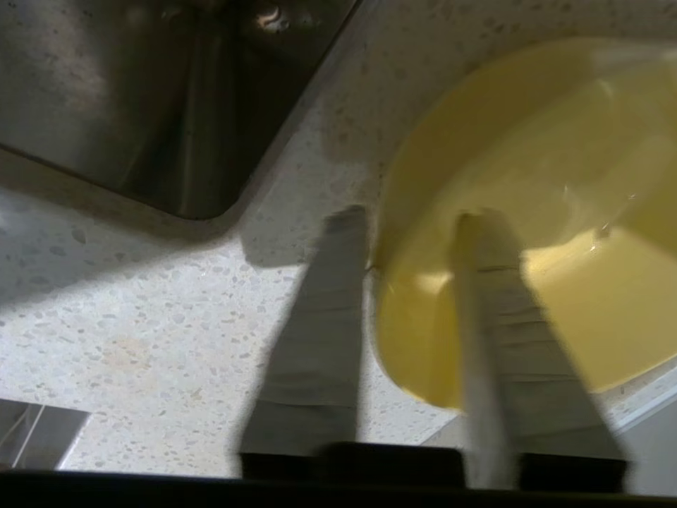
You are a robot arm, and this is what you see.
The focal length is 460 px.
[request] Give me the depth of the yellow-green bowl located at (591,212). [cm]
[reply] 16.8 cm
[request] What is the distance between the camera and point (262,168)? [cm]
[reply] 14.9 cm
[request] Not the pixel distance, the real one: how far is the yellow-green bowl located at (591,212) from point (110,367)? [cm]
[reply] 19.5 cm
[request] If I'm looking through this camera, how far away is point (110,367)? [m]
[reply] 0.180 m
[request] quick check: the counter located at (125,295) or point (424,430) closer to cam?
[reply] the counter located at (125,295)
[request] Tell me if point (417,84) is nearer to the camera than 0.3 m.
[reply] yep
